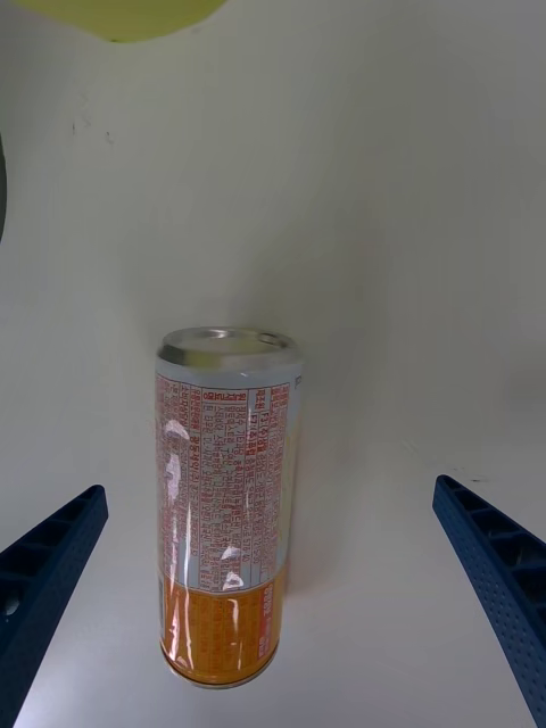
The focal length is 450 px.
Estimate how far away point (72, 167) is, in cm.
20.6
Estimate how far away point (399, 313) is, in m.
0.158
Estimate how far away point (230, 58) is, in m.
0.163
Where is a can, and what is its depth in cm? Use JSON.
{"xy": [229, 512], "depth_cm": 15.0}
